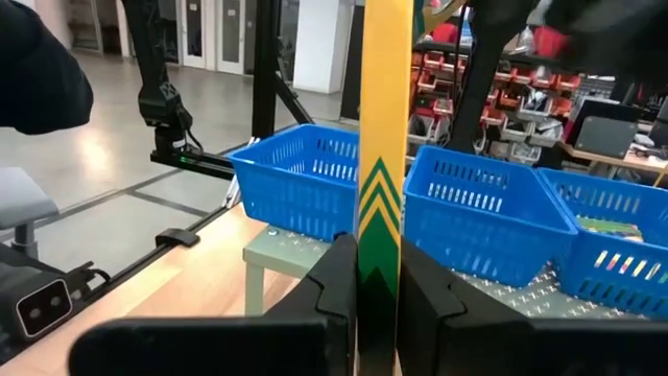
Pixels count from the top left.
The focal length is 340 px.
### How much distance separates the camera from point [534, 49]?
The depth is 192 centimeters.

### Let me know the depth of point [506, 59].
It's roughly 193 centimeters from the lens.

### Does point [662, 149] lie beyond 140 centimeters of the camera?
Yes

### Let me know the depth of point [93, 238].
The depth is 178 centimeters.

